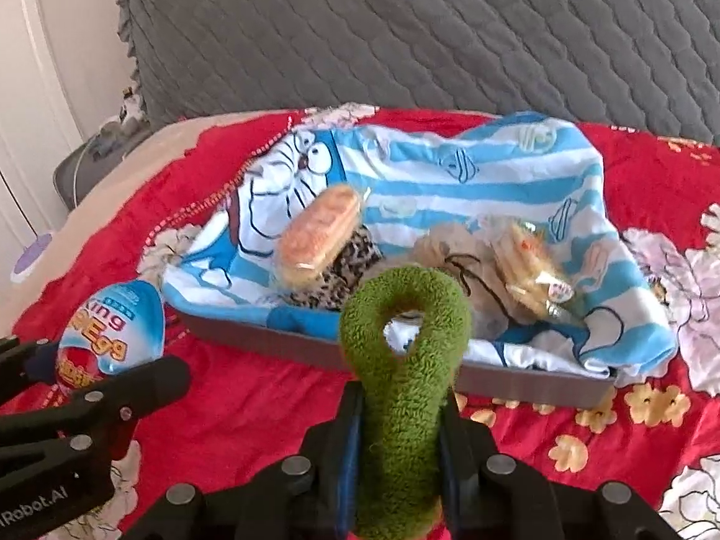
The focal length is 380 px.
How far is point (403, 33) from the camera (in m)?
0.46
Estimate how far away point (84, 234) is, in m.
0.39
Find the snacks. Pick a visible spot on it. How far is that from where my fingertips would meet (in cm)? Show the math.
Where the fingertips would meet: pixel (404, 398), depth ~ 12.9 cm
Snacks: pixel (317, 236), depth ~ 24.6 cm
Ahead = object depth - fingertip depth = 24.6 - 12.9 = 11.7 cm
Right of the fingertips ~ -5.6 cm
Down from the fingertips ~ -7.5 cm
Total distance = sqrt(ahead**2 + right**2 + down**2) = sqrt(11.7**2 + (-5.6)**2 + (-7.5)**2) = 15.0 cm
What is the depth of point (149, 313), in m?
0.13
